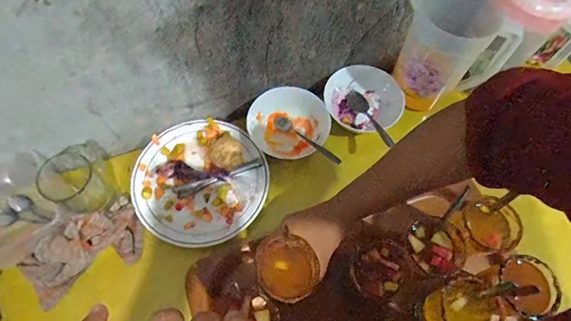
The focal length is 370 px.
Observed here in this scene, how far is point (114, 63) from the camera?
49.3 cm

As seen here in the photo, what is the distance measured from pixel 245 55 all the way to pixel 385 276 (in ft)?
1.246

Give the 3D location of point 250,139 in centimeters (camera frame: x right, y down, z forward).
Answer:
(-6.3, -3.7, 66.3)

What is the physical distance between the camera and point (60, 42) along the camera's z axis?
0.432 metres

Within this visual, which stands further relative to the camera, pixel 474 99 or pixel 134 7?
pixel 134 7

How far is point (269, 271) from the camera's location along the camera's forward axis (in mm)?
493

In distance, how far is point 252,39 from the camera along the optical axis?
553 millimetres

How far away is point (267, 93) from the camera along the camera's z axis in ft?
2.223

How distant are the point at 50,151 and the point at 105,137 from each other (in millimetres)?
82

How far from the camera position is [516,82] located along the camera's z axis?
35.0 cm

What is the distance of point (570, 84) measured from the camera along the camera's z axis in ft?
1.071

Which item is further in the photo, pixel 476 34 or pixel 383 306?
pixel 476 34

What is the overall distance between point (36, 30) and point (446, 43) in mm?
527

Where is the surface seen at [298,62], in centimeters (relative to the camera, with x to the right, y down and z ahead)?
(2.2, -16.8, 64.1)

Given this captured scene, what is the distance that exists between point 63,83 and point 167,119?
0.185m

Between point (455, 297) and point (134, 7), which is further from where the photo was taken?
point (455, 297)

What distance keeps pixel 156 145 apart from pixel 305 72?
0.291 meters

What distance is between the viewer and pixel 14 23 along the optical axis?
0.396 meters

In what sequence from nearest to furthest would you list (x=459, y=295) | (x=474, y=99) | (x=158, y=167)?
1. (x=474, y=99)
2. (x=459, y=295)
3. (x=158, y=167)

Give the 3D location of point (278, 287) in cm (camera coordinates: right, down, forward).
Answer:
(-0.9, 16.6, 48.8)

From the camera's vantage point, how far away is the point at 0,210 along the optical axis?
23.82 inches

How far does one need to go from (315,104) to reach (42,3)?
43.1cm

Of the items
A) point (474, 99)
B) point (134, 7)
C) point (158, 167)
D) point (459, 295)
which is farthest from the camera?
point (158, 167)
